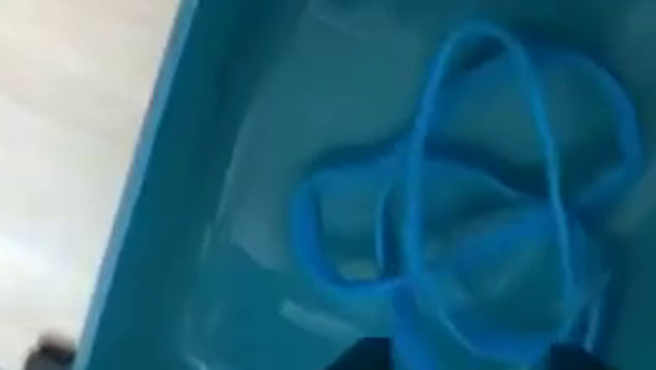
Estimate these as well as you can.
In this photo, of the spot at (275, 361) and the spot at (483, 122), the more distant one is the spot at (275, 361).
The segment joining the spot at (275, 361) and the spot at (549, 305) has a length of 6.6 cm.
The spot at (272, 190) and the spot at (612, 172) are 6.8 cm apart.
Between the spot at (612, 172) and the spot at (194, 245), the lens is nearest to the spot at (612, 172).
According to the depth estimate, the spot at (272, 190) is 17.0 cm from the camera.
